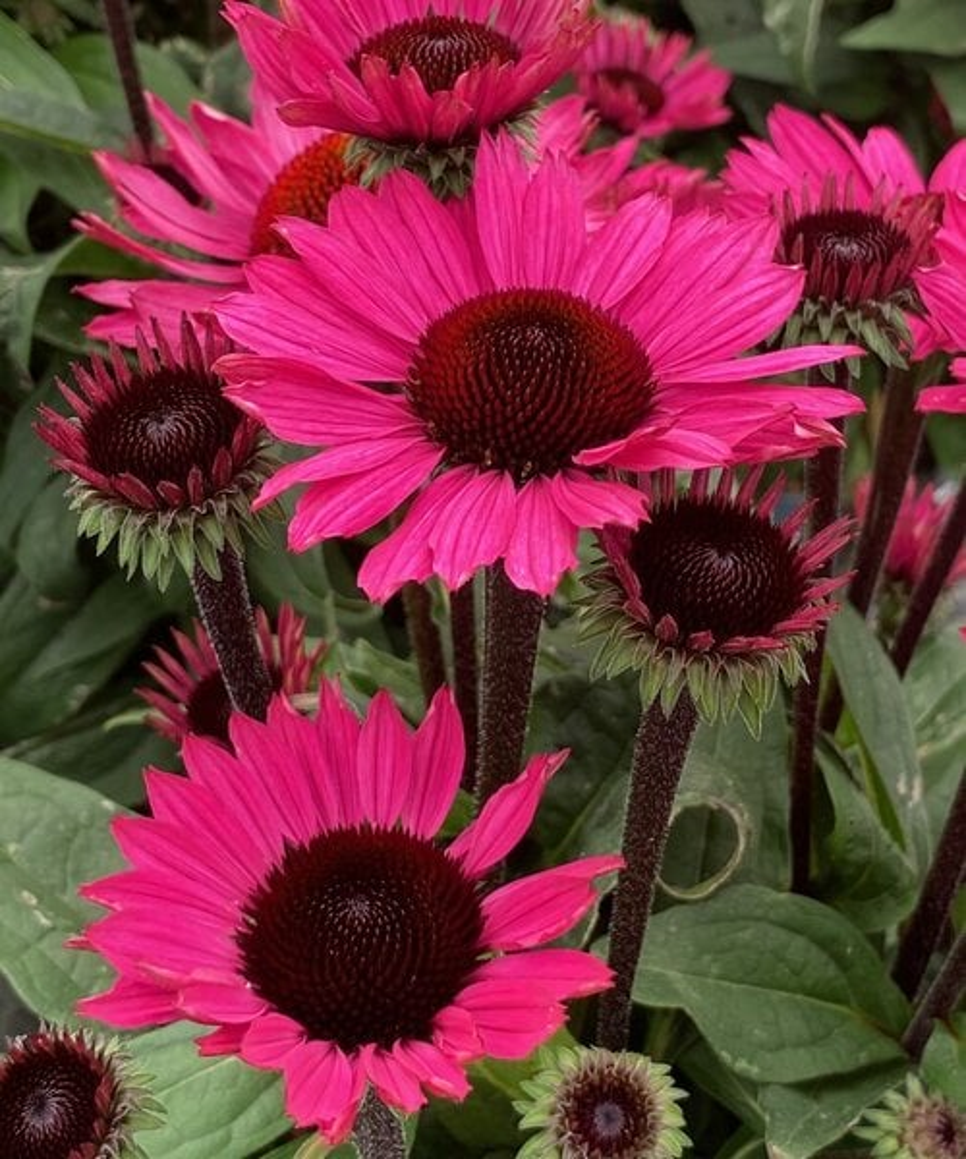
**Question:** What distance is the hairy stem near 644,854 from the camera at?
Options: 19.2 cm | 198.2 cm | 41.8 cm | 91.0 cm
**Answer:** 41.8 cm

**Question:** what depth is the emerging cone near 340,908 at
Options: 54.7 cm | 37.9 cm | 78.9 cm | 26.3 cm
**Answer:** 37.9 cm

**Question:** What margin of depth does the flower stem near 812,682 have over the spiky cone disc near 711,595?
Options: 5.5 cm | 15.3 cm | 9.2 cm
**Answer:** 9.2 cm

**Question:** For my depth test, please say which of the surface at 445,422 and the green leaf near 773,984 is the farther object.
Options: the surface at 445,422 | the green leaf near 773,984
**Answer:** the green leaf near 773,984

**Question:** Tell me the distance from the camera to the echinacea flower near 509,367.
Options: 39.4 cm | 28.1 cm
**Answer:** 39.4 cm

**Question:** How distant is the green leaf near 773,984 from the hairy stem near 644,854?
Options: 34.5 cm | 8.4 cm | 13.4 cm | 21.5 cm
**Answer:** 8.4 cm

